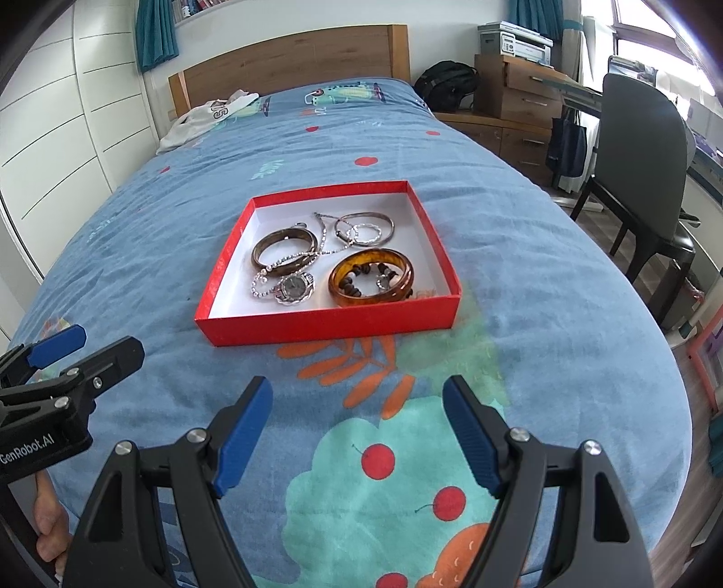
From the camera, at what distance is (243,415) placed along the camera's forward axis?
0.086 metres

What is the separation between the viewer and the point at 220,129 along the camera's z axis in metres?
1.033

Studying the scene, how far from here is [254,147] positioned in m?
0.644

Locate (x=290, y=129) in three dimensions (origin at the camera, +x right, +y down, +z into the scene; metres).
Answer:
(-0.212, -0.558, 0.743)

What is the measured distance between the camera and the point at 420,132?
631 millimetres

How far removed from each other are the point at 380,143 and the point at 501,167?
0.888ft

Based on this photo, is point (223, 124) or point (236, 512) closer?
point (236, 512)

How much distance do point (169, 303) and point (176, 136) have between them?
144.8cm

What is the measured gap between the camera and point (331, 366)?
198 millimetres

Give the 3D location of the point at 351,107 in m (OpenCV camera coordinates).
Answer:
(-0.025, -0.811, 0.936)

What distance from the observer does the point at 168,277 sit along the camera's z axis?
28.7 cm

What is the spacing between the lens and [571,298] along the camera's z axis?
8.23 inches

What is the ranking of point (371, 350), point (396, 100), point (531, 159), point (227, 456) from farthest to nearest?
point (531, 159)
point (396, 100)
point (371, 350)
point (227, 456)

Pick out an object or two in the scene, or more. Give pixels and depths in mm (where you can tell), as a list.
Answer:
- silver watch (295, 286): 250 mm
- silver chain (324, 228)
- dark brown bangle (283, 251)
- black chair (646, 149)
- shallow red box (326, 327): 201 mm
- amber bangle (371, 278)

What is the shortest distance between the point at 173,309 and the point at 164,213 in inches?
12.26

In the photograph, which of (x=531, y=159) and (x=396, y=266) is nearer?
(x=396, y=266)

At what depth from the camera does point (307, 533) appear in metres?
0.123

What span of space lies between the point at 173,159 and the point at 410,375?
3.819 ft
